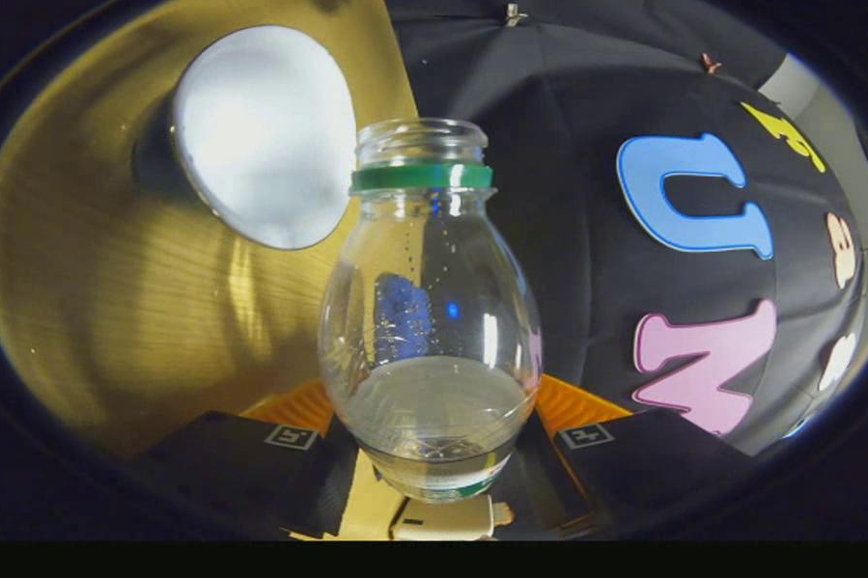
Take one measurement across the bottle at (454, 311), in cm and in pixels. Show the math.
Physical span ≈ 6.0 cm
Edge pixels: (322, 311), (537, 311)
Apparent span = 537 − 322 = 215 px
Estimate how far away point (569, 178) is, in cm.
44.0
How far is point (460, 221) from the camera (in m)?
0.075
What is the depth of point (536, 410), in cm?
8.9
